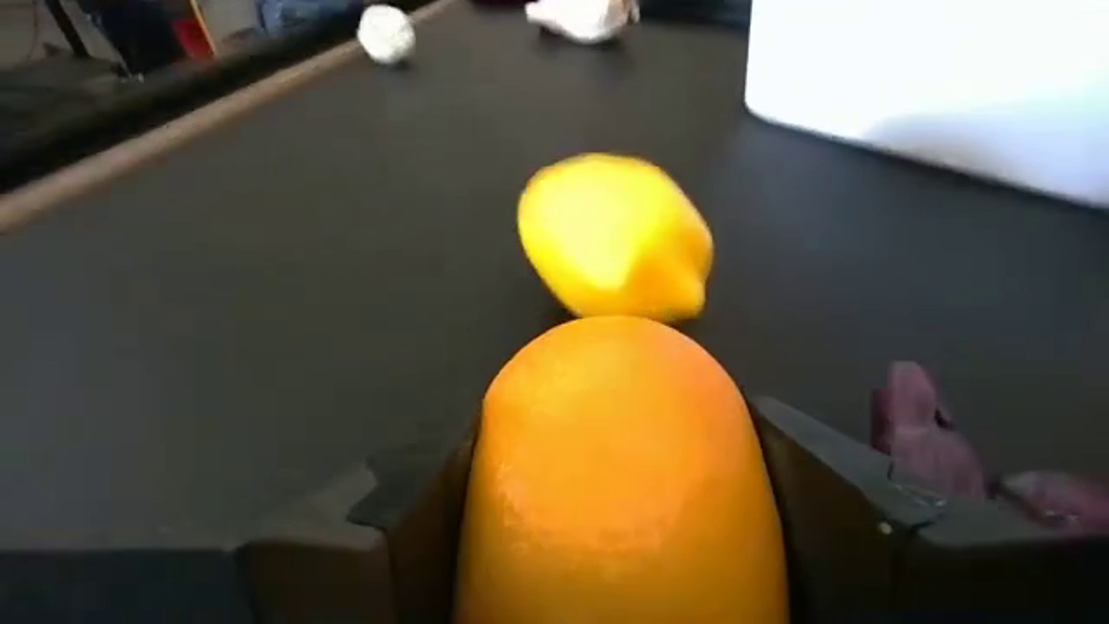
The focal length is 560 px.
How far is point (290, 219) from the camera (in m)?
0.239
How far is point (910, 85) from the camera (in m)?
0.243
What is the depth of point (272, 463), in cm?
15.3
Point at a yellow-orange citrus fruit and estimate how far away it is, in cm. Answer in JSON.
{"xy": [621, 531], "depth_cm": 7.2}
